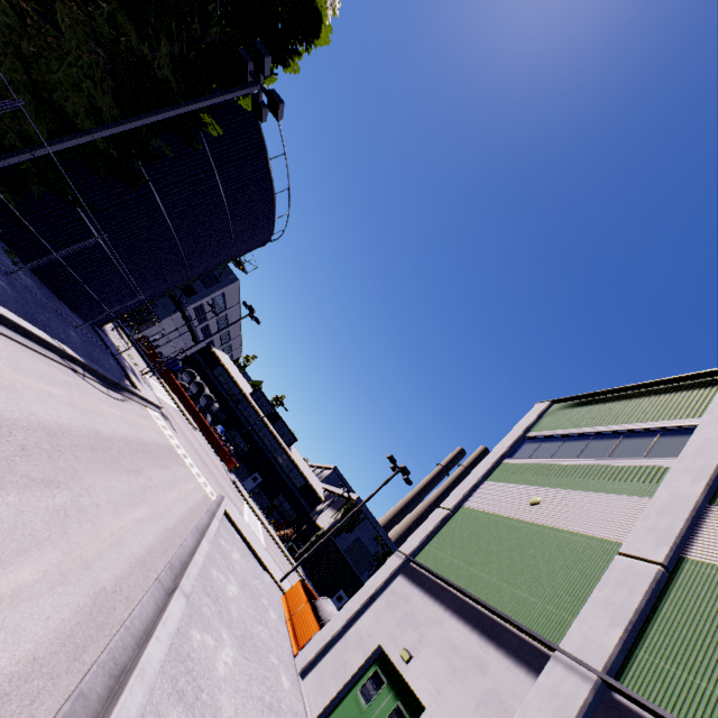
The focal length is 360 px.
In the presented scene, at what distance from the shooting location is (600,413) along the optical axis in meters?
13.9

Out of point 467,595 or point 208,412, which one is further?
point 208,412

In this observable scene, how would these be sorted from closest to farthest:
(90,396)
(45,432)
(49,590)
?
(49,590), (45,432), (90,396)

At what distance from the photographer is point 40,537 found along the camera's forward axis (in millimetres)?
4934

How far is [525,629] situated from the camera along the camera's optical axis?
7.70 m

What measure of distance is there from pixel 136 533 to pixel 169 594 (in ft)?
5.13

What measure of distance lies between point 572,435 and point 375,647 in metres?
10.2

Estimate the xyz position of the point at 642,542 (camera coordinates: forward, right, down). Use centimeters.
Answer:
(778, 614, 397)

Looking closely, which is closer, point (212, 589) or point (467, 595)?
point (467, 595)

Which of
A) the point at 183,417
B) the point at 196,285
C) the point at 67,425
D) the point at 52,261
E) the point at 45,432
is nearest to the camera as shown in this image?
the point at 45,432

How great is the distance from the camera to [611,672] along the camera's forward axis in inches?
244

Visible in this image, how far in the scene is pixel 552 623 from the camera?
25.4ft

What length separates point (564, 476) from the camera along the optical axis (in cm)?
1190

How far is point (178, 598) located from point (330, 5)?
73.8ft

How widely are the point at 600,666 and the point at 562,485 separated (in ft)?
19.6

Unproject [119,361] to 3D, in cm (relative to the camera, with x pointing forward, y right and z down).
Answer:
(2048, -1367, 16)

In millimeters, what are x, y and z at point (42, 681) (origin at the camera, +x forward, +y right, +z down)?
(3551, -3135, 3190)

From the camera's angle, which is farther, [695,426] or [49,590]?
[695,426]

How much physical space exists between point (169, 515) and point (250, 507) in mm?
30896

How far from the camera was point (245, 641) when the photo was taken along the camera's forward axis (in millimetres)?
10203

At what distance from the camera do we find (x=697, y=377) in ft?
38.5

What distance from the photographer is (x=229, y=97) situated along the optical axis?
39.2 feet

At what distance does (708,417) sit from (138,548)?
47.3ft
